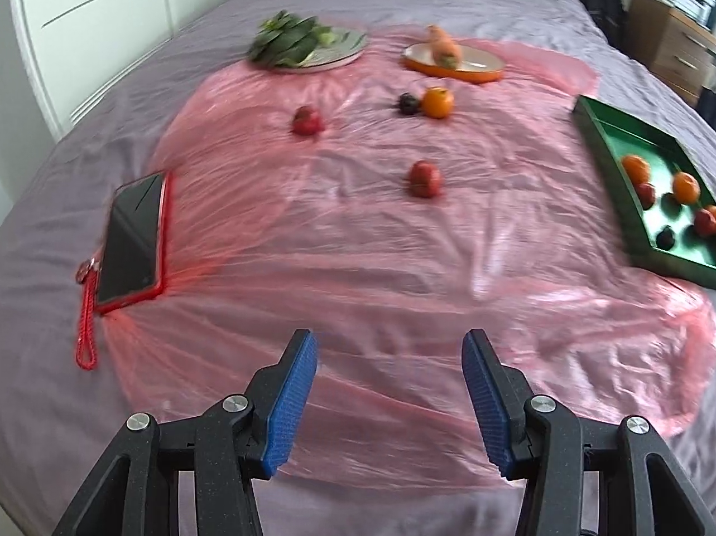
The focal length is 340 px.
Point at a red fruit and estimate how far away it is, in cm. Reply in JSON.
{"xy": [425, 178], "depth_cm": 29.1}
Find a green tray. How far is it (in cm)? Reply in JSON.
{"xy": [600, 139], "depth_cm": 34.7}
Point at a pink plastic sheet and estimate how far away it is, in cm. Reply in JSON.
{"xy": [385, 263], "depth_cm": 24.4}
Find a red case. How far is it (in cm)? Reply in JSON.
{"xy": [134, 241], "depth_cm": 25.1}
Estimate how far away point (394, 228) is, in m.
0.27
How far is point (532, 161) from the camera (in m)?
0.33
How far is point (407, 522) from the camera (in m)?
0.14
